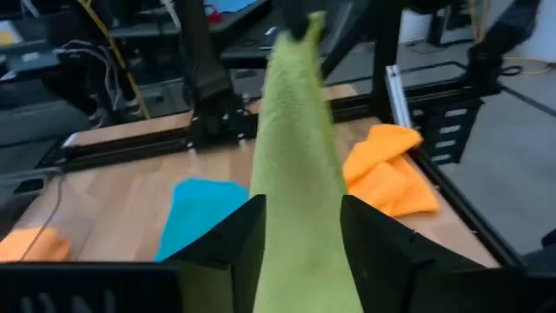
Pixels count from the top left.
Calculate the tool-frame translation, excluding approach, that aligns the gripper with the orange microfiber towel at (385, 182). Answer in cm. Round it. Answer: right 14 cm, down 12 cm
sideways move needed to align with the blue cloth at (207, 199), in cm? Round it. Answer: left 13 cm
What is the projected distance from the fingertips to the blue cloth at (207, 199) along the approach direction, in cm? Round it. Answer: 32 cm
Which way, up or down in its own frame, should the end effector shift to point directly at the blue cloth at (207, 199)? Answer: down
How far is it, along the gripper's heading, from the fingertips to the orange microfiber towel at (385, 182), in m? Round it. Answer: 0.28 m
